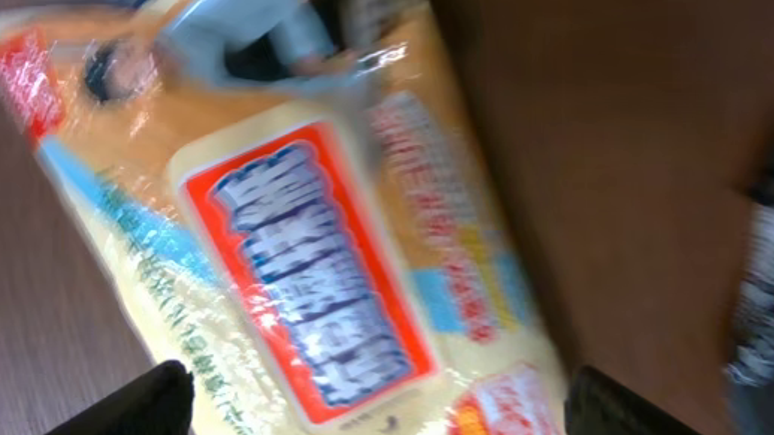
### is the beige crinkled plastic pouch on the gripper's right side
Write 1 for yes and 0 for no.
0

### How far is the beige crinkled plastic pouch in front of your fingers, counting only the direction they point in cm?
Estimated 6.2 centimeters.

### vertical offset of the beige crinkled plastic pouch from the tool axis in the tool frame in cm?
Approximately 4.3 centimeters up.

